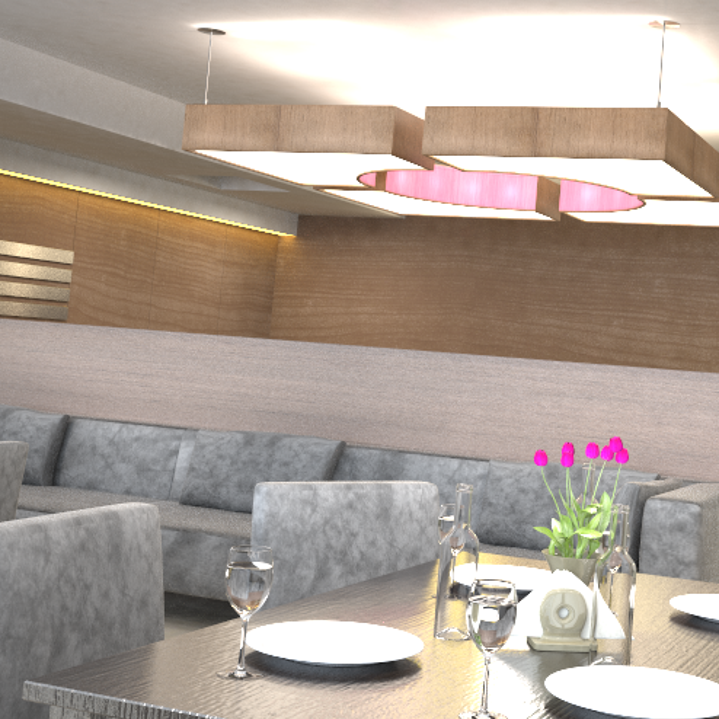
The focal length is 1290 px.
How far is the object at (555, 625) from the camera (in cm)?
170.1
